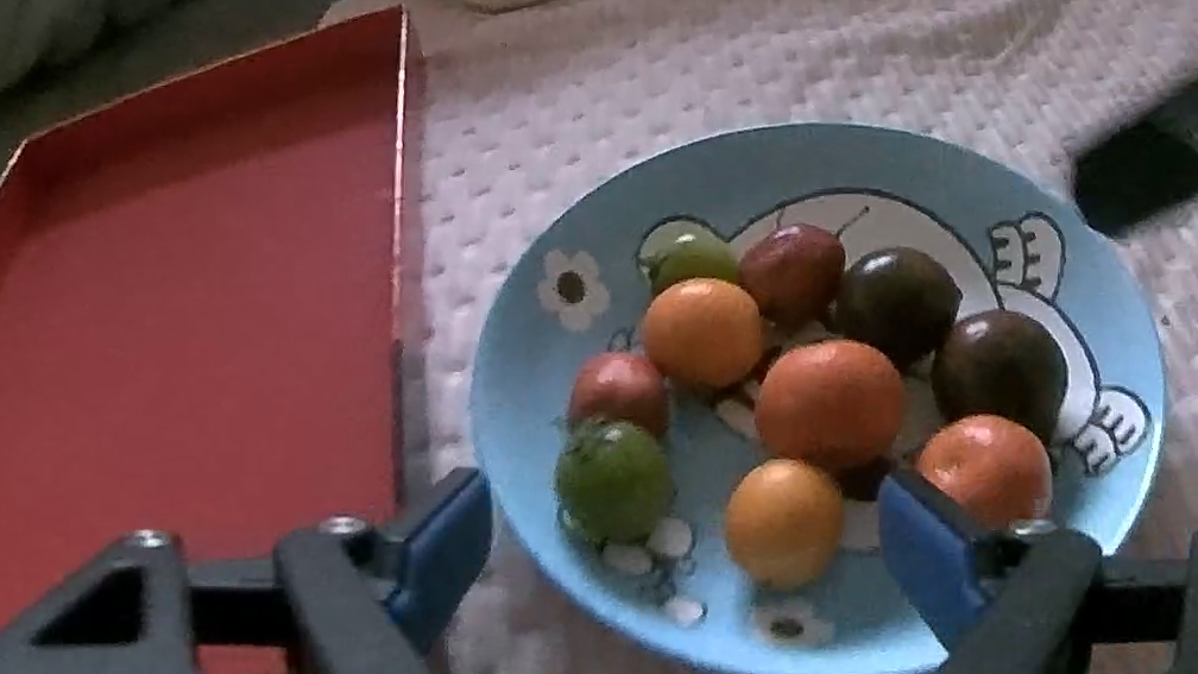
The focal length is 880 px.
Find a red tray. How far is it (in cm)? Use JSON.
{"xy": [166, 331], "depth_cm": 30.7}
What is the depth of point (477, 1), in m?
0.453
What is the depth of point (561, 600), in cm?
22.8
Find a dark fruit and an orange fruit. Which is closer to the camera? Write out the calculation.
Dark fruit: pixel (998, 363), depth ≈ 23.2 cm
Orange fruit: pixel (701, 331), depth ≈ 25.9 cm
Compare the depths: 23.2 < 25.9
Closer to the camera: dark fruit
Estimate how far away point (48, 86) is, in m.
0.497
